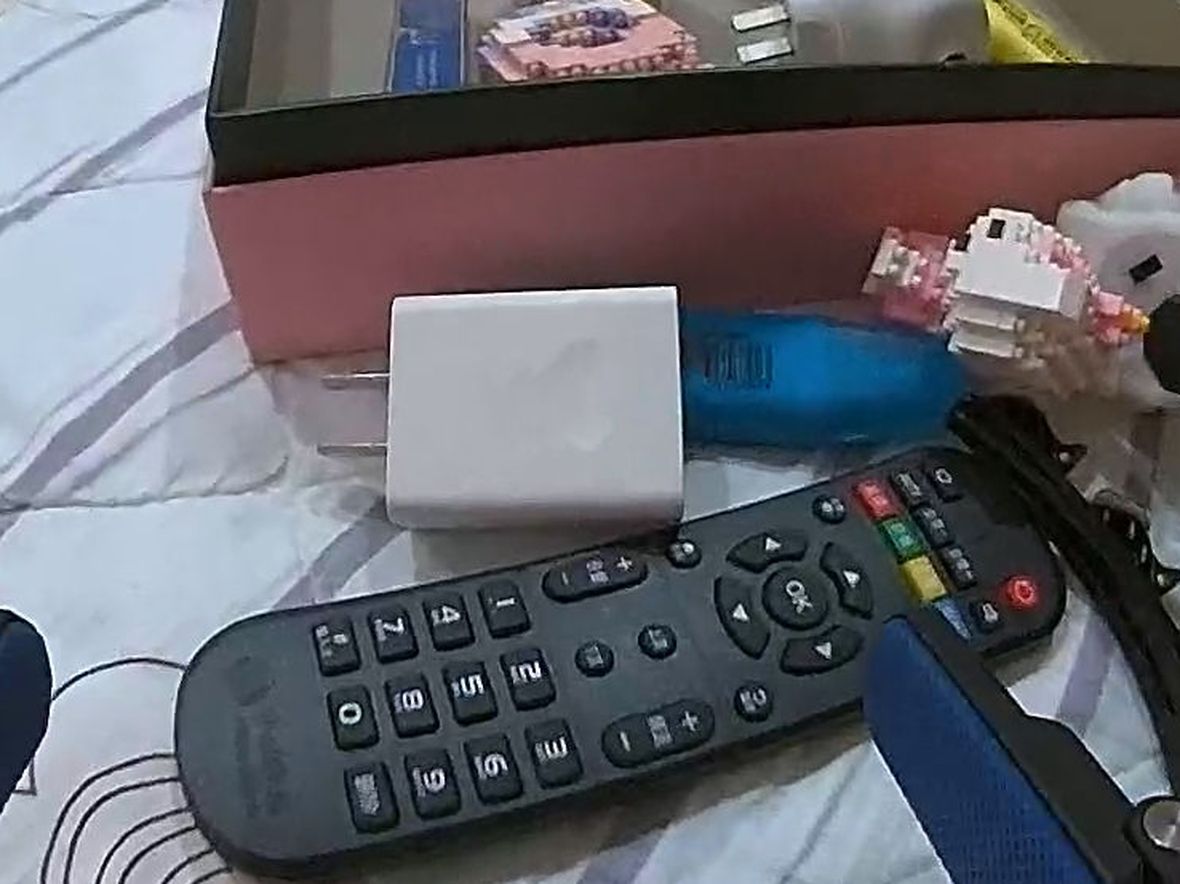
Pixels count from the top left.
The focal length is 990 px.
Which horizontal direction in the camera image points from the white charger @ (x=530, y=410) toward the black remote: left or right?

left

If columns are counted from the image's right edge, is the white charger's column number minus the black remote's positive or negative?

negative

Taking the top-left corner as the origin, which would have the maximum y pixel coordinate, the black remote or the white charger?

the black remote

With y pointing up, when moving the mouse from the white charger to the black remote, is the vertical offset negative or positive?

negative

